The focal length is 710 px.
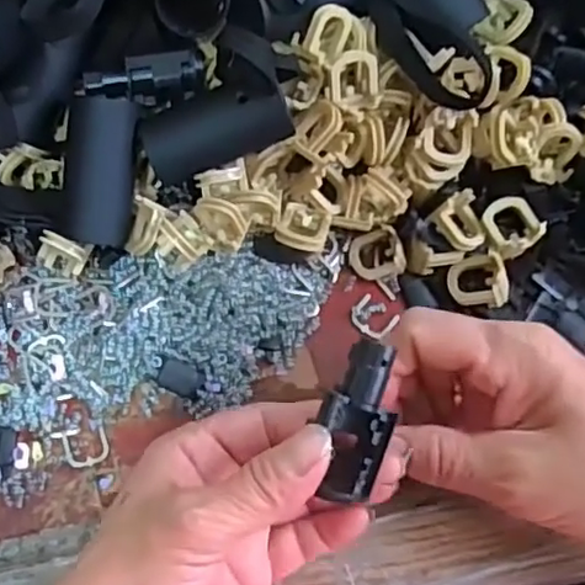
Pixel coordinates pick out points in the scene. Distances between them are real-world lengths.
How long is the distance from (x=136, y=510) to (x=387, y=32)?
23.1 cm

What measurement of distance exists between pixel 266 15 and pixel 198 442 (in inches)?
6.86

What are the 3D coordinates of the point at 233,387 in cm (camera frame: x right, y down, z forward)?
(-2.7, 4.2, 31.2)

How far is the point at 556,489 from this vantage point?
235mm

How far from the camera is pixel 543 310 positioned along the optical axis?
341 millimetres

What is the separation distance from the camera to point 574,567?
298 mm

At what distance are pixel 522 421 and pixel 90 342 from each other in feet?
0.583

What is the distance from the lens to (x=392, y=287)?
341 mm

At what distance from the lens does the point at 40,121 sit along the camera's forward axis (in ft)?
1.013

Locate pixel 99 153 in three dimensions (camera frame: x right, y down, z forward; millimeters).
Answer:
(-81, -58, 291)

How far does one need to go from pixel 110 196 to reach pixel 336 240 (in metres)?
0.109

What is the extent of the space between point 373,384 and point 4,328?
172 mm

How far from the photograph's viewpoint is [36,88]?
303 millimetres

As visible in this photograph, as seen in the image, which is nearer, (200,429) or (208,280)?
(200,429)

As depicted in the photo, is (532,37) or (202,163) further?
(532,37)

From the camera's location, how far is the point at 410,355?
254 mm

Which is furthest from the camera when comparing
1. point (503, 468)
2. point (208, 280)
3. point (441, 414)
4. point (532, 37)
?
point (532, 37)

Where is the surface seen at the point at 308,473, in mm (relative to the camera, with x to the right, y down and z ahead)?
(4, 56, 224)

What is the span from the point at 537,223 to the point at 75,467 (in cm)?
22.9

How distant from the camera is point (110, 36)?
1.019 feet

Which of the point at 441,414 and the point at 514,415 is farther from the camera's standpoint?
the point at 441,414

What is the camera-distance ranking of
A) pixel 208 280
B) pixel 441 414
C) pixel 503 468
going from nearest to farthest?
1. pixel 503 468
2. pixel 441 414
3. pixel 208 280

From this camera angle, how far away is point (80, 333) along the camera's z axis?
0.311 meters
